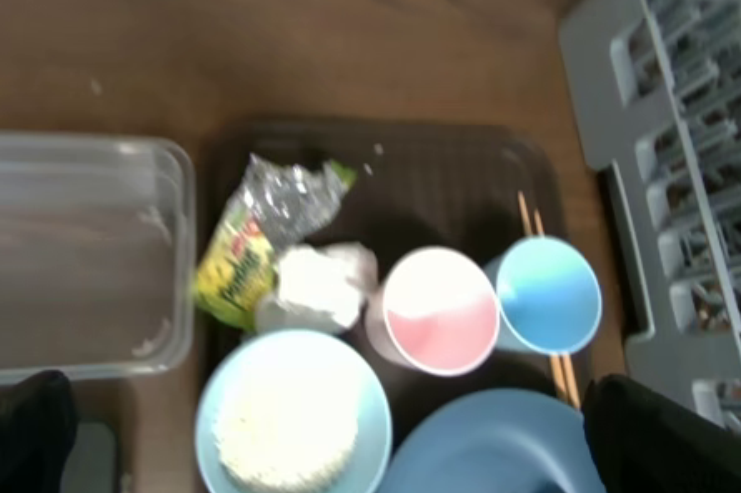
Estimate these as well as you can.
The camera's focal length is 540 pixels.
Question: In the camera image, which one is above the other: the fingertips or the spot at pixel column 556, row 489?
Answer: the fingertips

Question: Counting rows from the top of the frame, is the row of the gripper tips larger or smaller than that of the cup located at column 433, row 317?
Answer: larger

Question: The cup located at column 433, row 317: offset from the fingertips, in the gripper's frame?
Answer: right 0.068 metres; down 0.158 metres; forward 0.234 metres

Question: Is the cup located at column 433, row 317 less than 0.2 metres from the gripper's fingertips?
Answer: no

